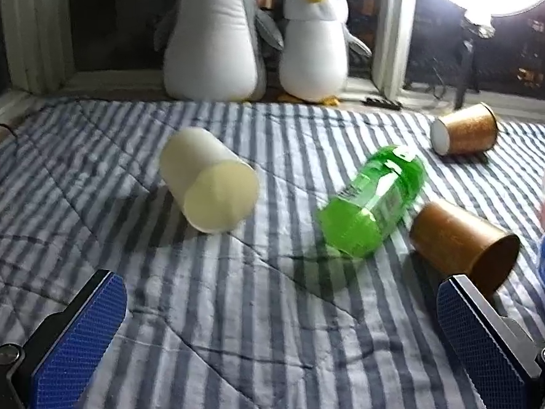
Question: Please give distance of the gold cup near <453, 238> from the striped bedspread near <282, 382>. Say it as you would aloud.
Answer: seventeen centimetres

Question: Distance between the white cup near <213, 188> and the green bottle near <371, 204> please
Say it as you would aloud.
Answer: fourteen centimetres

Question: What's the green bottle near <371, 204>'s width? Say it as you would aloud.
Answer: six centimetres

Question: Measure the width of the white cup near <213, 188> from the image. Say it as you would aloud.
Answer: seven centimetres

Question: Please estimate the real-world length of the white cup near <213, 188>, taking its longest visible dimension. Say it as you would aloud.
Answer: eleven centimetres

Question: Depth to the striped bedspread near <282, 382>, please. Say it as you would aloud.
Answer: twenty-two centimetres

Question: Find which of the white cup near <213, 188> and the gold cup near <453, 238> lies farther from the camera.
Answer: the white cup

